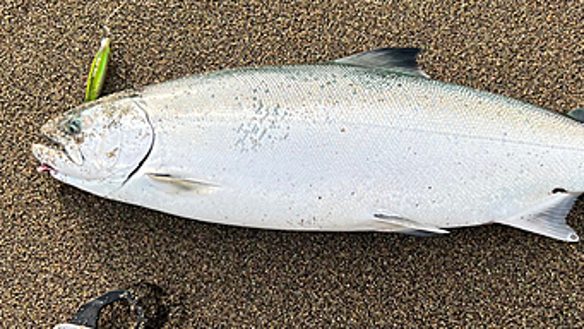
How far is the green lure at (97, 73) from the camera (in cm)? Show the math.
Opposite edges: (106, 36), (91, 101)
Real size ≈ 5.4 cm
Size in pixels = √((106 - 91)² + (101 - 36)²) = 67 px
Focal length ≈ 650 px
Depth = focal length × real size / size in pixels = 650 × 5.4 / 67 = 52.4 cm
